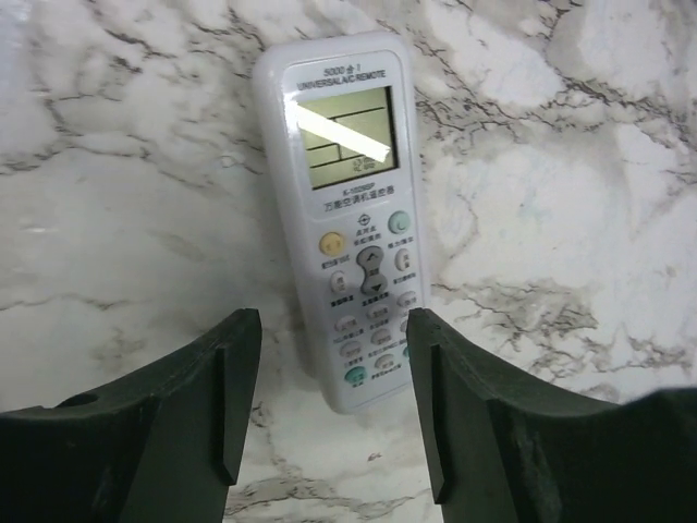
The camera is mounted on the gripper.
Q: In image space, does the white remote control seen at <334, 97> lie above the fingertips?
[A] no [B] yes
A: B
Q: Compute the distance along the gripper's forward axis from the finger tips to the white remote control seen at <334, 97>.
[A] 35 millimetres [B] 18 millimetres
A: A
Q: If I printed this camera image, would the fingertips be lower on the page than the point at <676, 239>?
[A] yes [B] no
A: A
